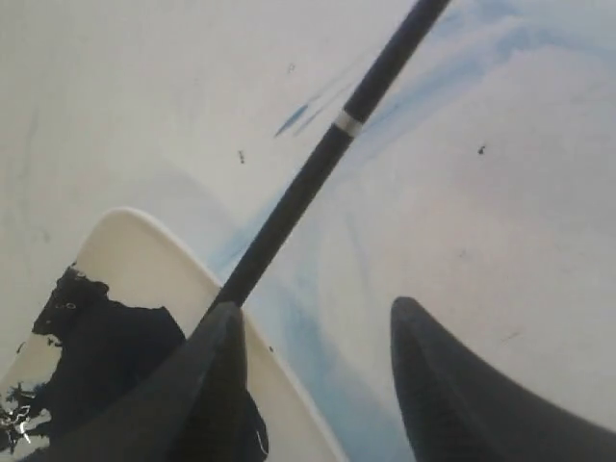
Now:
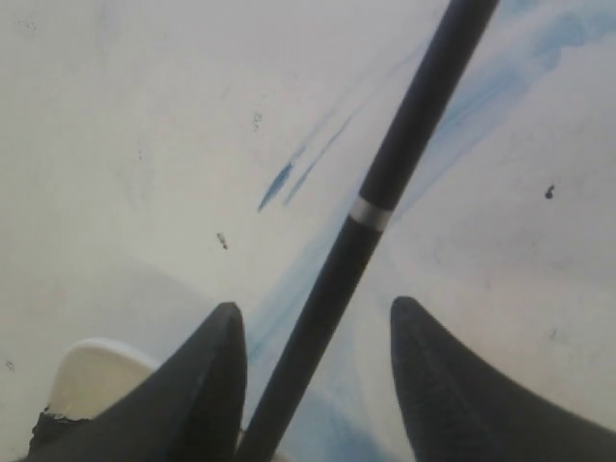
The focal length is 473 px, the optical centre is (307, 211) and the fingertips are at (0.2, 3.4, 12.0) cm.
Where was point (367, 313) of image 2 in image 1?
[335, 223]
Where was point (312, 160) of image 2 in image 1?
[323, 104]
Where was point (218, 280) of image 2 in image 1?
[230, 187]
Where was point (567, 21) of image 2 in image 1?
[520, 32]
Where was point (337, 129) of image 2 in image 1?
[346, 84]
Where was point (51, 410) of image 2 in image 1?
[77, 266]
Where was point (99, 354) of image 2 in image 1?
[129, 219]
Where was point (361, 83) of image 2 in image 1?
[370, 52]
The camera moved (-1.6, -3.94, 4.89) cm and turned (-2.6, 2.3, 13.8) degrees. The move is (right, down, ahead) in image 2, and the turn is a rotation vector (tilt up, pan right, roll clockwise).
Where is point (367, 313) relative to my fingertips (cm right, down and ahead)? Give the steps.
In image 1: (335, 223)
Lens distortion: small
With the camera's turn undone = (335, 223) rotated by (2.6, -2.3, -13.8) degrees = (316, 197)
Disparity in y = 197 − 313 = -116 px
Pixels from centre = 197 − 211 = -14 px
Depth = (focal length × move down − pixels from centre × move ahead) / disparity = (473 × (-3.94) − (-14) × 4.89) / (-116) = (-1863.62 − (-68.46)) / (-116) = -1795.16 / (-116) = 15.5 cm
Right of the camera = (x − centre x) × depth / focal length = (367 − 307) × 15.5 / 473 = 2.0 cm
Down from the camera = (y − centre y) × depth / focal length = (313 − 211) × 15.5 / 473 = 3.3 cm
From the fingertips = (right, down, depth) − fingertips = (2.0, 3.3, 15.5) − (0.2, 3.4, 12.0) = (1.8, -0.1, 3.5) cm
Between the fingers? no
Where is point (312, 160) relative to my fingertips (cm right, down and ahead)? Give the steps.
In image 1: (323, 104)
Lens distortion: small
With the camera's turn undone = (323, 104) rotated by (2.6, -2.3, -13.8) degrees = (275, 83)
Disparity in y = 83 − 160 = -77 px
Pixels from centre = 83 − 211 = -128 px
Depth = (focal length × move down − pixels from centre × move ahead) / disparity = (473 × (-3.94) − (-128) × 4.89) / (-77) = (-1863.62 − (-625.92)) / (-77) = -1237.7 / (-77) = 16.1 cm
Right of the camera = (x − centre x) × depth / focal length = (312 − 307) × 16.1 / 473 = 0.2 cm
Down from the camera = (y − centre y) × depth / focal length = (160 − 211) × 16.1 / 473 = -1.7 cm
From the fingertips = (right, down, depth) − fingertips = (0.2, -1.7, 16.1) − (0.2, 3.4, 12.0) = (0.0, -5.1, 4.1) cm
Between the fingers? no
